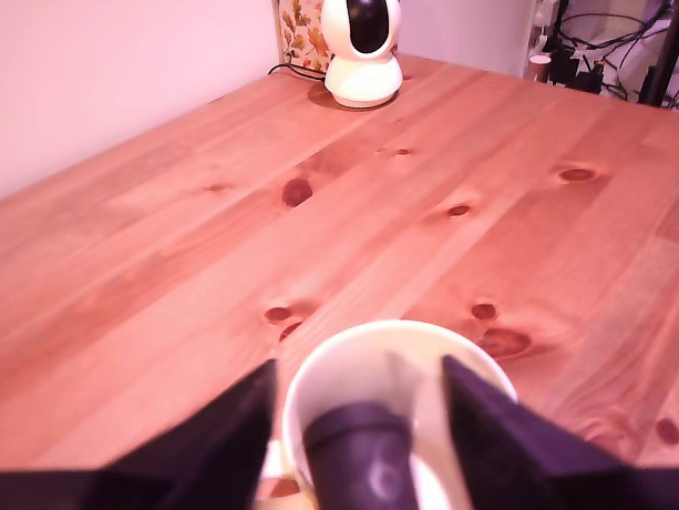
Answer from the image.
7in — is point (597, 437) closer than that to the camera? No
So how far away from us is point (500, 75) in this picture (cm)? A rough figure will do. Close to 58cm.
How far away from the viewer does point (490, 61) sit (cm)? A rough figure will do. Roughly 109cm from the viewpoint.
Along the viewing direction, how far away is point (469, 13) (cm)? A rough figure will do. It's roughly 95cm from the lens.
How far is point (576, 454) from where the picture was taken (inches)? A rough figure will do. That's 3in.
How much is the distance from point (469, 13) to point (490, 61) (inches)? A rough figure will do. 6in
